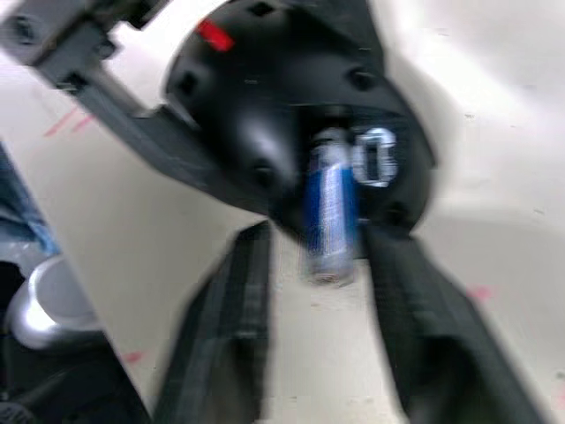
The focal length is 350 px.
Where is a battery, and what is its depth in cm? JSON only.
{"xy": [330, 202], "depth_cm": 9.5}
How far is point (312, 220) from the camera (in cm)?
9.7
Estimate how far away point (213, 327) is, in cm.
6.2
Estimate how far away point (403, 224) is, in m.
0.108
